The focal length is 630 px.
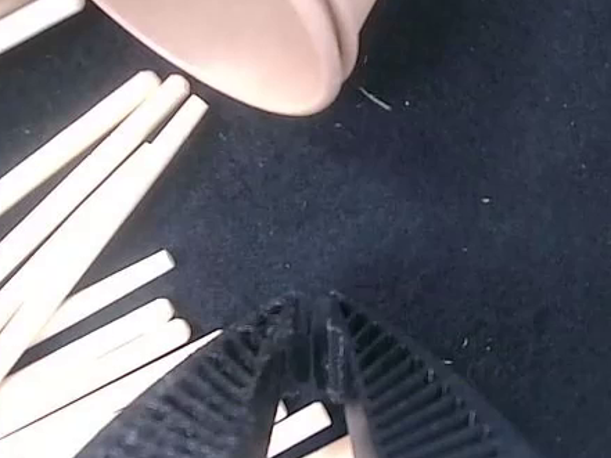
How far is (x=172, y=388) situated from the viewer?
10.0 centimetres

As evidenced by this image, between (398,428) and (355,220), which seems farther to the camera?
(355,220)

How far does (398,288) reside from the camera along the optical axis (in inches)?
5.26

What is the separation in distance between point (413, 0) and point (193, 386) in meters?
0.093

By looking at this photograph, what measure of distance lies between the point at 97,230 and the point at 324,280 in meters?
0.048

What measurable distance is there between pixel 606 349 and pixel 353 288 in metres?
0.055

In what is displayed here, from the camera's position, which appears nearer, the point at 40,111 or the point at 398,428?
the point at 398,428

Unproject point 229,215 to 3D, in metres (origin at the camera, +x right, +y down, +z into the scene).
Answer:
(-0.016, -0.003, 0.137)

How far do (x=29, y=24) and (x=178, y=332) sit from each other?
7.1 centimetres

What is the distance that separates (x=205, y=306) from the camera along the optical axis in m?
0.136

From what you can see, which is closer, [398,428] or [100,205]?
[398,428]

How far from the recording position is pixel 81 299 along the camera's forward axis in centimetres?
13.5

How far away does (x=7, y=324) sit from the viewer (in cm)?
13.4

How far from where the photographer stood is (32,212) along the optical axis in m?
0.136

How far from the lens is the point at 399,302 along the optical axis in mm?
134

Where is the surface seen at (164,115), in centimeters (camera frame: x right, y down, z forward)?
(-3.0, -2.4, 13.6)

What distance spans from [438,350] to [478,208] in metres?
0.032

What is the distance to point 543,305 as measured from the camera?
13.2cm

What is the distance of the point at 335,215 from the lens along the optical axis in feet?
0.443

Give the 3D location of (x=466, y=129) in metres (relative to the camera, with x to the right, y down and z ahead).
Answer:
(0.035, -0.022, 0.134)

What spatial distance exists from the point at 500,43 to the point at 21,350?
0.392ft
